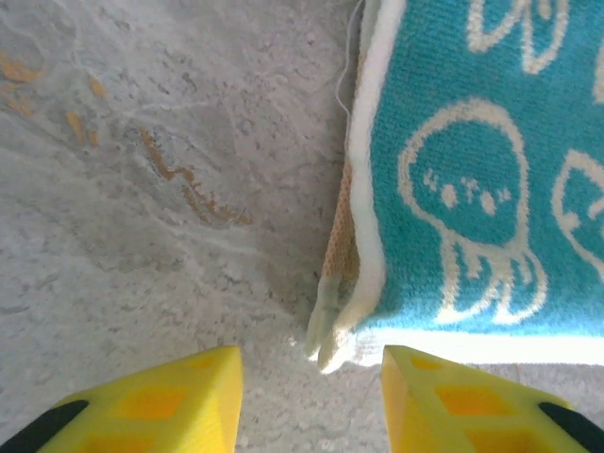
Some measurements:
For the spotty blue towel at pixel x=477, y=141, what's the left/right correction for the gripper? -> 47 mm right
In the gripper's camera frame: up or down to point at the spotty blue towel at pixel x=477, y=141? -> Up
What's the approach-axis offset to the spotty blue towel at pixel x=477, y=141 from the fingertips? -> 37 mm
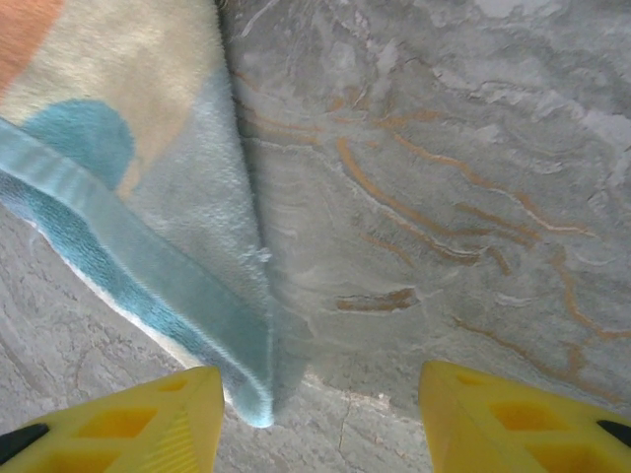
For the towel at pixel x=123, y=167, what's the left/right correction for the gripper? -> 63 mm left
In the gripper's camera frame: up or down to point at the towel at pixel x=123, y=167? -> Up
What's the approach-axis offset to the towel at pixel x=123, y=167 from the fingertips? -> 52 mm
